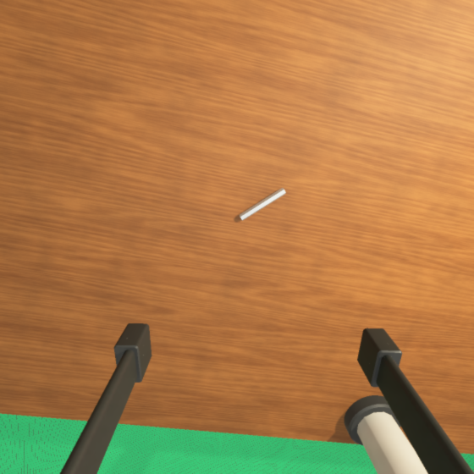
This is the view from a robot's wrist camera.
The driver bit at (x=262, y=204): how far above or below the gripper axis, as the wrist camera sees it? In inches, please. up 0.3
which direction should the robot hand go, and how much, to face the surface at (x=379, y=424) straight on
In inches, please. right 8.3 and down 12.9
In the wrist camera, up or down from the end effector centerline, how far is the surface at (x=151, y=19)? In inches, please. up 8.0
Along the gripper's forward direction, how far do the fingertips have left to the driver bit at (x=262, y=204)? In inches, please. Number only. 9.7
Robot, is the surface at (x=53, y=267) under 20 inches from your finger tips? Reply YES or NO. YES
